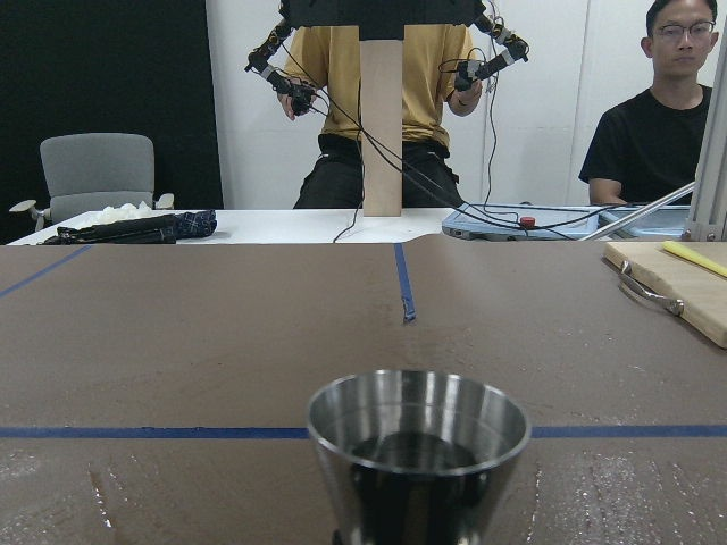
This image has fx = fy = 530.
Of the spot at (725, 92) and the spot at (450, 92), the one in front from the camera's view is the spot at (725, 92).
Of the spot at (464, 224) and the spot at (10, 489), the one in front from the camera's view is the spot at (10, 489).
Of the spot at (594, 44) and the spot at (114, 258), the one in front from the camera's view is the spot at (114, 258).
